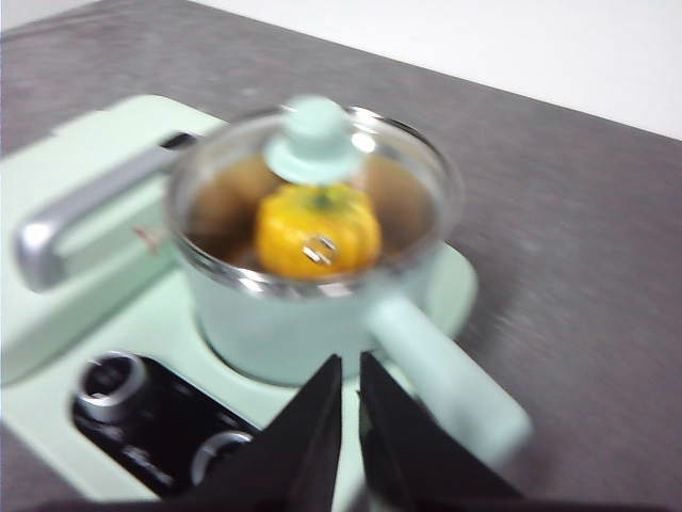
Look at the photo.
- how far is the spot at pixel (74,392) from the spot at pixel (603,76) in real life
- 25.2 in
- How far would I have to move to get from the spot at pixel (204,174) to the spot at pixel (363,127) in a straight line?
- 4.0 in
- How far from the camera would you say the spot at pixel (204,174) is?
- 11.4 in
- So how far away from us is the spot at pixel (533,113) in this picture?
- 24.5 in
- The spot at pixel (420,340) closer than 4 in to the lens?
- no
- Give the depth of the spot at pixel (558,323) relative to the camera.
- 15.2 in
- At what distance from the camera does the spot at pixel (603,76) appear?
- 23.4 in
